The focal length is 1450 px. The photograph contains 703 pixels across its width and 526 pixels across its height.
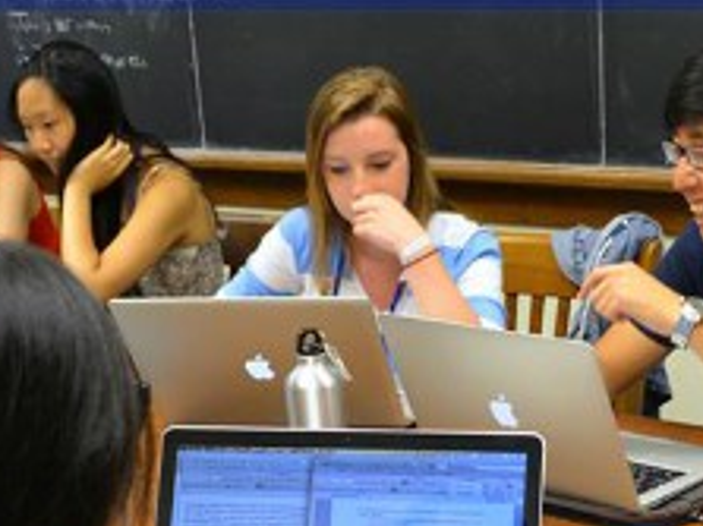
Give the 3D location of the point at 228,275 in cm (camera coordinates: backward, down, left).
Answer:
(-312, 3, 25)

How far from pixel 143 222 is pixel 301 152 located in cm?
80

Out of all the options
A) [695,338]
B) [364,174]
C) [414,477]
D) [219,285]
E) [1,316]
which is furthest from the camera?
[219,285]

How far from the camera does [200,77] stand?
12.5 ft

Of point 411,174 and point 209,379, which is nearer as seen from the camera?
point 209,379

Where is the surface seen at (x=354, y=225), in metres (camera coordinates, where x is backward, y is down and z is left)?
(-2.35, -0.06, -0.01)

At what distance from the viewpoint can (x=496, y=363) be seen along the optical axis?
161 cm

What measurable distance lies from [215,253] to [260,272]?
584mm

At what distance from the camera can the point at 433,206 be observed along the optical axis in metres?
2.46

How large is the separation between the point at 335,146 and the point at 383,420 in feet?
2.13

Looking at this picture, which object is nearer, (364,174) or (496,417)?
(496,417)

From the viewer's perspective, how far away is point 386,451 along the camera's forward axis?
1284 mm

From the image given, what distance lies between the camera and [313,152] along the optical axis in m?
2.44

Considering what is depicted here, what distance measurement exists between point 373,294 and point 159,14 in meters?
1.67

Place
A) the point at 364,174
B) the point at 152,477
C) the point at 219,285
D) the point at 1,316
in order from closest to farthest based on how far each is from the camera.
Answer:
the point at 1,316 < the point at 152,477 < the point at 364,174 < the point at 219,285

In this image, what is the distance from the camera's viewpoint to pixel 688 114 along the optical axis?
1969mm

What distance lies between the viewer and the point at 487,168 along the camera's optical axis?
328 centimetres

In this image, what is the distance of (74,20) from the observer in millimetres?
4054

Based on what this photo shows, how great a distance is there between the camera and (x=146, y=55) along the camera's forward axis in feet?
12.8

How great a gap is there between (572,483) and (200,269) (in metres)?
1.52

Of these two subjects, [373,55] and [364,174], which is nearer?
[364,174]

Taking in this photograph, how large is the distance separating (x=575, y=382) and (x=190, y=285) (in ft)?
5.32

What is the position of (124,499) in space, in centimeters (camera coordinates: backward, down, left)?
(-100, 16, 15)
